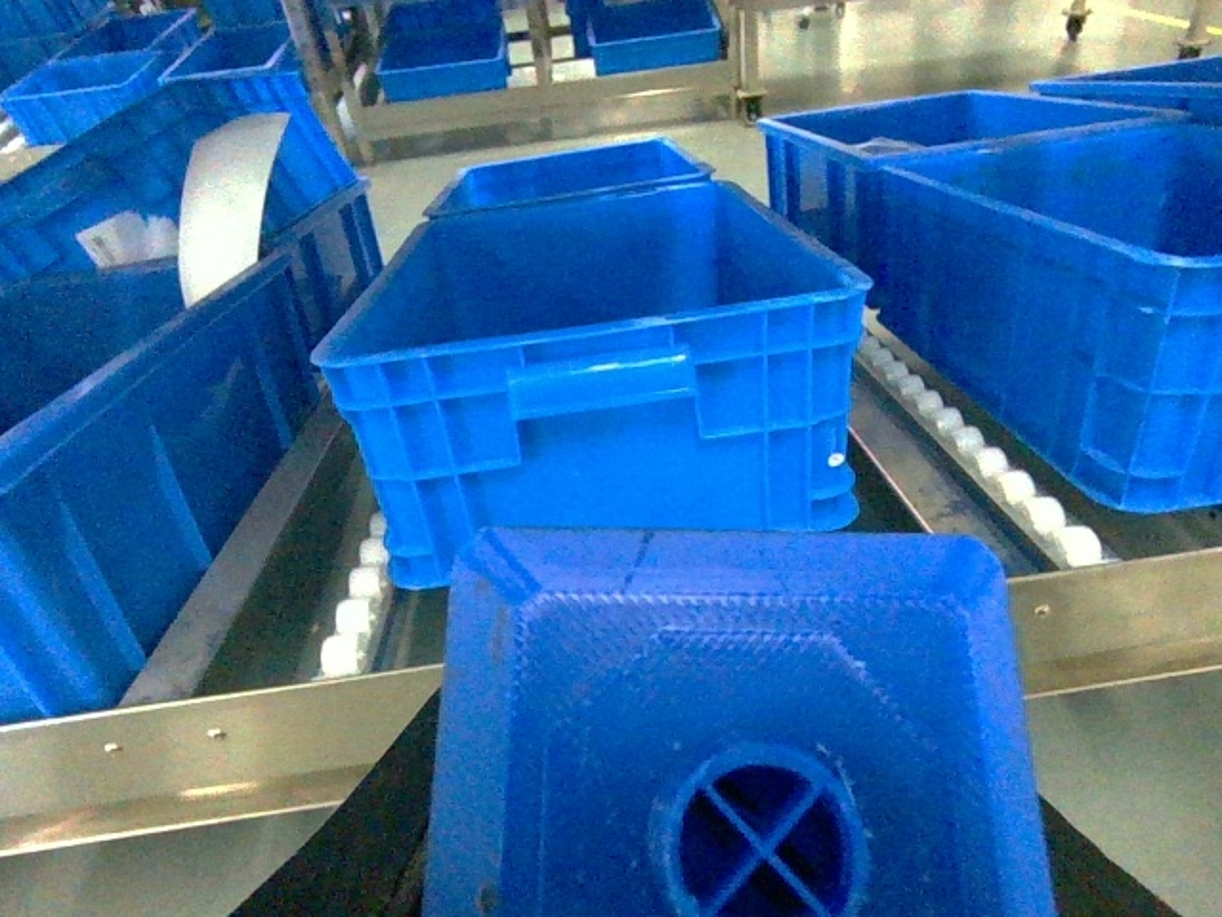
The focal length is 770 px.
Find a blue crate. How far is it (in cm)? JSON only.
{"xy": [634, 381], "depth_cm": 42.1}
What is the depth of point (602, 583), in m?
0.064
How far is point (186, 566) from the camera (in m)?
0.517
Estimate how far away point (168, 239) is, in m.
0.811
